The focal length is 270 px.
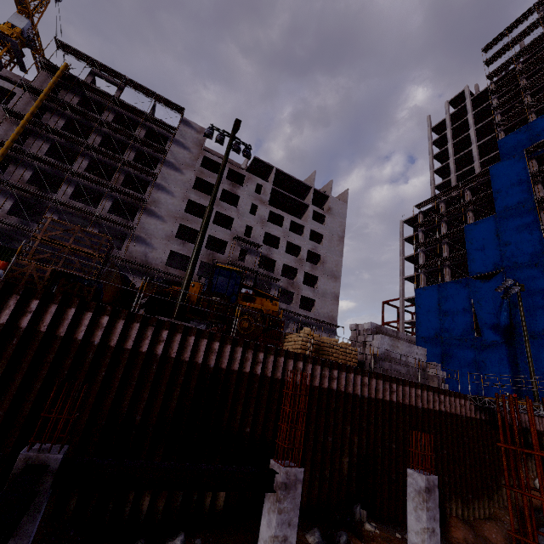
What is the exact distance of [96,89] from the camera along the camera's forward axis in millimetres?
34250

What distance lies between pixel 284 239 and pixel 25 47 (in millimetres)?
53458

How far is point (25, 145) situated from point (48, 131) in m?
2.89

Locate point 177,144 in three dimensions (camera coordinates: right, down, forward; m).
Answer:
(-13.59, -18.34, 39.00)

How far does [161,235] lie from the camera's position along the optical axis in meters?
34.7

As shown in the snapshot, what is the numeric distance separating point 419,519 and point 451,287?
121 ft

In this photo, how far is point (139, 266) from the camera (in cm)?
3212

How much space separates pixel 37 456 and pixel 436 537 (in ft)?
33.8

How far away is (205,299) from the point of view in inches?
580

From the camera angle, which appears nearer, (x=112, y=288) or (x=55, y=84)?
(x=112, y=288)

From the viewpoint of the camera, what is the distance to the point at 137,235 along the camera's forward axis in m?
33.2

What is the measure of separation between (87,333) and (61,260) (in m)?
3.00

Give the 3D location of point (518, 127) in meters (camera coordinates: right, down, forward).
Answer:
(40.26, -23.63, 44.34)

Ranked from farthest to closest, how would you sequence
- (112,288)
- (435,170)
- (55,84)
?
1. (435,170)
2. (55,84)
3. (112,288)

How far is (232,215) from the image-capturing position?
40.2m

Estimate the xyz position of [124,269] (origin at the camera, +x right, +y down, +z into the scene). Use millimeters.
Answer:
(-17164, -346, 31656)

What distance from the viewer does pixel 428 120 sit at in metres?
60.8

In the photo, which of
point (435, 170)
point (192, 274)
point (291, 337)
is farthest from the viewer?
point (435, 170)

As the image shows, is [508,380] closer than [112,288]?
No

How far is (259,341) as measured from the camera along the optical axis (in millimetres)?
28484

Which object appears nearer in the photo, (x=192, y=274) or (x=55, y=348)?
(x=55, y=348)

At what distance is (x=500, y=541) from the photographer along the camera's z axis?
13438 millimetres

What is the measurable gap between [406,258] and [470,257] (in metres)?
13.1
